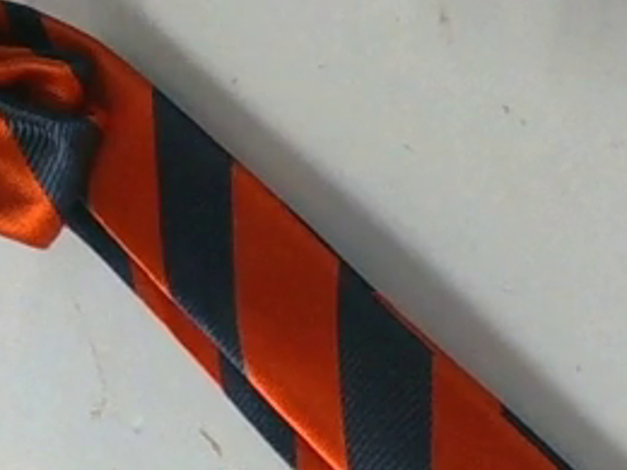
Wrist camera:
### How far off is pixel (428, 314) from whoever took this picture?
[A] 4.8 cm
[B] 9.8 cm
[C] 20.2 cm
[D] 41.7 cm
C

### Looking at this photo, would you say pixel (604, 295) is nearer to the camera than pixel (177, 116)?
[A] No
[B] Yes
B

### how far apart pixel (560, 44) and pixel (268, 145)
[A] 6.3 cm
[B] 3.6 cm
A

